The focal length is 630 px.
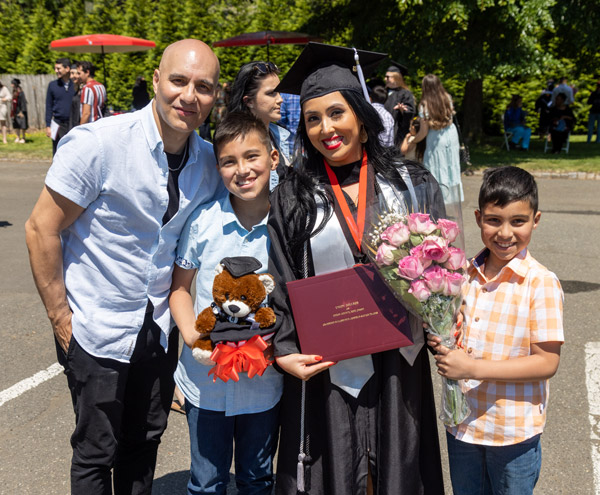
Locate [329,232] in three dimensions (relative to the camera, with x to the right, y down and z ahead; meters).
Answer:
(0.11, -0.06, 2.40)

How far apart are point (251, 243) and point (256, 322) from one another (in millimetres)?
364

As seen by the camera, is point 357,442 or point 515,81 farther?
point 515,81

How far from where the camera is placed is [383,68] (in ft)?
51.5

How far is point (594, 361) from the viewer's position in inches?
191

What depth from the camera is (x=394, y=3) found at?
1567 centimetres

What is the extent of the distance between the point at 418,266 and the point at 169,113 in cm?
116

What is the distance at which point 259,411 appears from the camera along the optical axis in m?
2.58

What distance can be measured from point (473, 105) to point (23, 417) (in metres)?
15.9

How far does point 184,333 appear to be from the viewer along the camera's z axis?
253 cm

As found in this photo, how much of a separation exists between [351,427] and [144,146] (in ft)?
4.54

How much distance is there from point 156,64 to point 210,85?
20.5 metres

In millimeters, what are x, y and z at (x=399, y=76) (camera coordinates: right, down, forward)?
(1590, -2732, 10031)

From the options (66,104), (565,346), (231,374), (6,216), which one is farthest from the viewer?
(66,104)

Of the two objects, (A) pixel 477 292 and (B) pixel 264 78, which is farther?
(B) pixel 264 78

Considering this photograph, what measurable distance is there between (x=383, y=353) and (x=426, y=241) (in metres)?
0.54

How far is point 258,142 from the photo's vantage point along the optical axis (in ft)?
8.45

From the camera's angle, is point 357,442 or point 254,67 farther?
point 254,67

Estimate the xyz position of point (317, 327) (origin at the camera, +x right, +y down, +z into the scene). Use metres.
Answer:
(0.07, 0.30, 2.34)

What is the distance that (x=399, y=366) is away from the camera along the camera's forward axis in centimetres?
243

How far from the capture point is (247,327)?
2406 mm

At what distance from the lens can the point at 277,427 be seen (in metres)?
2.69

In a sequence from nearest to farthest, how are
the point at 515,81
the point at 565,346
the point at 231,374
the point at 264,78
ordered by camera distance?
the point at 231,374
the point at 264,78
the point at 565,346
the point at 515,81
